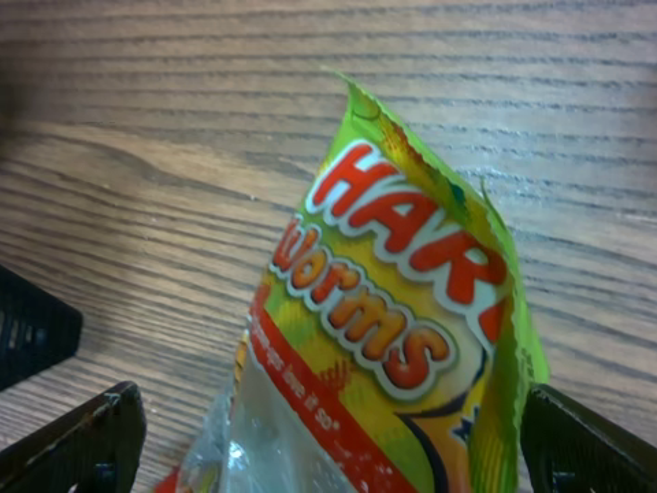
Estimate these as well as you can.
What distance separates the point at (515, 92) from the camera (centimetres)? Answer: 14.0 cm.
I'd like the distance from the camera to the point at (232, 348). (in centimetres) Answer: 15.6 cm.
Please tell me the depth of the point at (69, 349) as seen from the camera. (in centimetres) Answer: 14.3 cm.
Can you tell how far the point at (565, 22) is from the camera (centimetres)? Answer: 13.7 cm.
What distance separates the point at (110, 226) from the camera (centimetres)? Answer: 16.5 cm.
